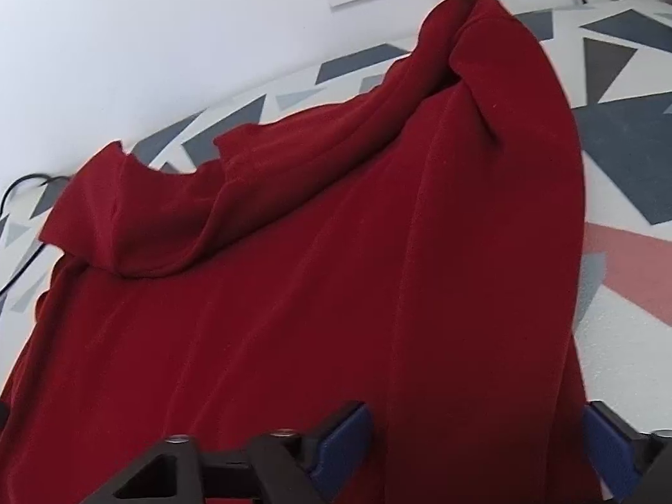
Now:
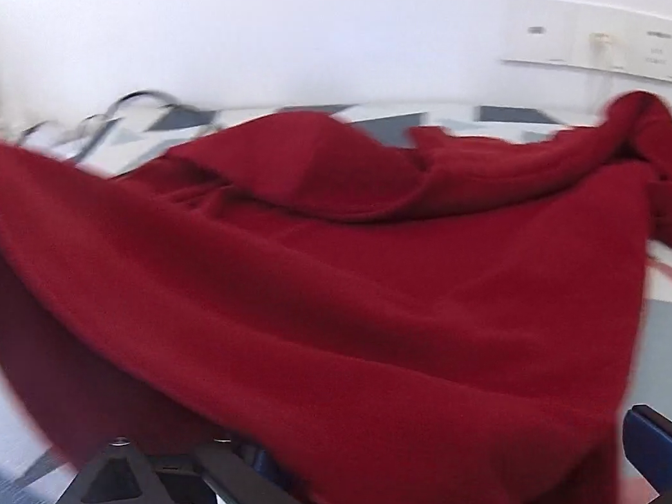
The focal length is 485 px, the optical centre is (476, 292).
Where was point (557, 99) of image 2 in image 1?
[403, 25]
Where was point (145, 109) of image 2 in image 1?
[28, 194]
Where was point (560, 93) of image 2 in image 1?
[406, 17]
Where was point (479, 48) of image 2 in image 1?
[303, 5]
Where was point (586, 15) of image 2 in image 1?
out of view
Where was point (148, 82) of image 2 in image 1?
[21, 167]
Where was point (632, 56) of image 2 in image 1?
out of view
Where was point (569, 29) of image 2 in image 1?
out of view
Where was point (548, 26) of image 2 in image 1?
out of view
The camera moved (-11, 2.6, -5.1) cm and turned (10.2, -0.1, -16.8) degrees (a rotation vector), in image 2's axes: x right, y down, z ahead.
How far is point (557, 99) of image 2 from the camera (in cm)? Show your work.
Match in image 1: (403, 25)
Lens distortion: too large to triangulate
Depth ~ 61.0 cm
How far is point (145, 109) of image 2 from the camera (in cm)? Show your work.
Match in image 1: (28, 194)
Lens distortion: too large to triangulate
Depth ~ 55.3 cm
